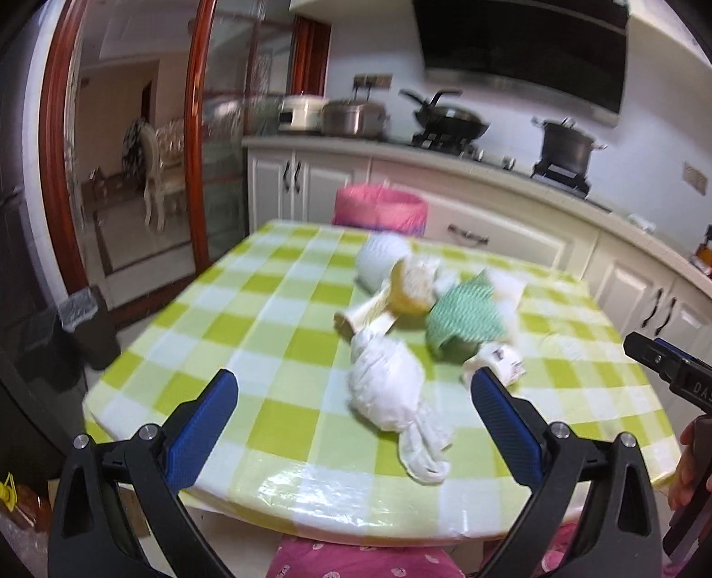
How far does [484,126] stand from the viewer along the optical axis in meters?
0.839

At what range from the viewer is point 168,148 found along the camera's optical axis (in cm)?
263.7

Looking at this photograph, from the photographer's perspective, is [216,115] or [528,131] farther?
[216,115]

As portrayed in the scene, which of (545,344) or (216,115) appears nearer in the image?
(545,344)

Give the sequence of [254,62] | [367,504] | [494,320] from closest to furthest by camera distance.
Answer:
[367,504] → [494,320] → [254,62]

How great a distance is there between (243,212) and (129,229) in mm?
1746

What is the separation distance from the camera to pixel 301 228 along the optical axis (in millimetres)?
645

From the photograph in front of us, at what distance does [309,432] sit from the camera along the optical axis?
0.227 metres

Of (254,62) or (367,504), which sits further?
(254,62)

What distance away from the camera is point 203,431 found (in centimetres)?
8.0

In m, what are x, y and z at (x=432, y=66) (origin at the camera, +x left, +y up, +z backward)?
(-0.345, 1.003, -0.953)

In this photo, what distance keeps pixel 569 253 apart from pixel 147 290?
1980mm

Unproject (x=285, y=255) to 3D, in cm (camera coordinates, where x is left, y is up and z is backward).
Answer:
(13.2, 6.3, -51.7)

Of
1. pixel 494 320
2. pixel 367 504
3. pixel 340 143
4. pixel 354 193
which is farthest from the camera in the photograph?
pixel 340 143

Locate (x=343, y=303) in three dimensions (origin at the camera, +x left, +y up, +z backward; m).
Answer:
(0.017, -0.021, -0.400)

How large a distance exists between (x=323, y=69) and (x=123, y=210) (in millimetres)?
3239

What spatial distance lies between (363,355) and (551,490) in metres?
0.190

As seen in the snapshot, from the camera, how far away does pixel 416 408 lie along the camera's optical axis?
21.2cm

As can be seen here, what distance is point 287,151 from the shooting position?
1.077 meters

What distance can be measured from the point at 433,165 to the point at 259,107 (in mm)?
1225

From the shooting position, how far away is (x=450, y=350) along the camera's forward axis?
0.991 feet

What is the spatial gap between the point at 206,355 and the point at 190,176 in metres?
1.277

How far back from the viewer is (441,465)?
0.630 feet
